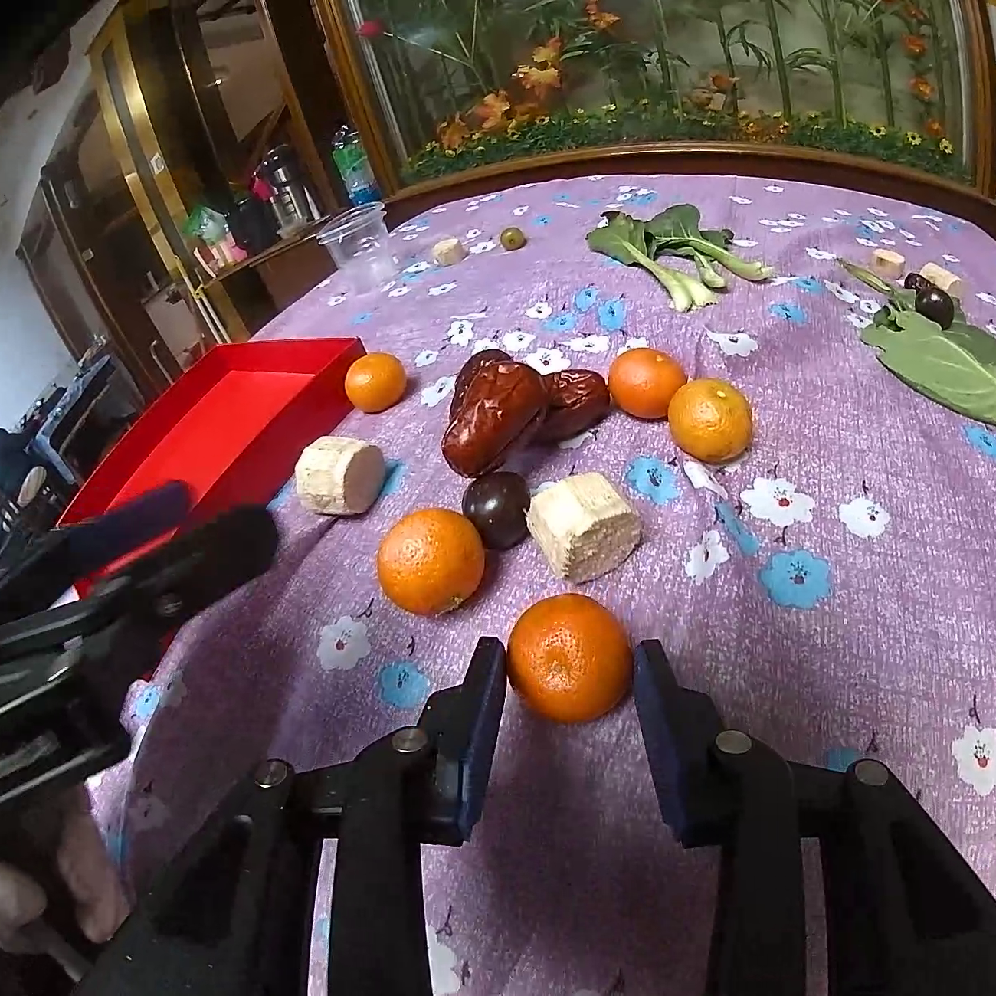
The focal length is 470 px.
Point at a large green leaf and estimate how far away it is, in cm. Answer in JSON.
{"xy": [955, 368], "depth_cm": 17.6}
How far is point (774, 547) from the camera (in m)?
0.150
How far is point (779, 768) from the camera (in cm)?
6.8
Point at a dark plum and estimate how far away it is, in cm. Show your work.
Location: (495, 507)
Opposite edges: (496, 471), (496, 549)
Size in the image = 549 - 471 = 78 px
Real size ≈ 2.8 cm
Depth = focal length · real size / size in the image = 470 · 2.8 / 78 = 16.9 cm
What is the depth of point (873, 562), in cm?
13.7
